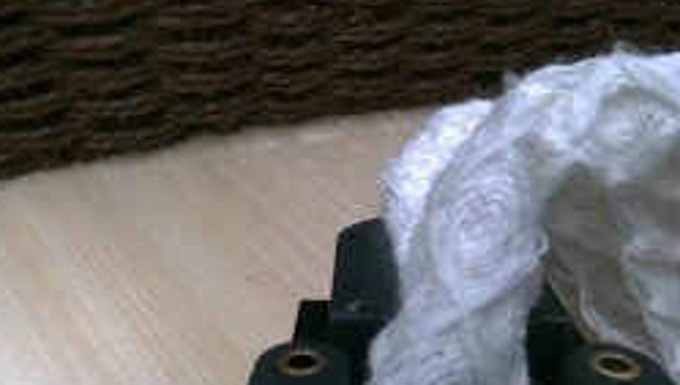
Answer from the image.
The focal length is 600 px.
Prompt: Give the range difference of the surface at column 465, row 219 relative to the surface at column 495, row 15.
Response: roughly -0.136 m

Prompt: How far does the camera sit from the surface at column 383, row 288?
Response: roughly 0.086 m

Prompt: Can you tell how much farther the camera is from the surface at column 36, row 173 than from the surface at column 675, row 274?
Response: roughly 0.115 m

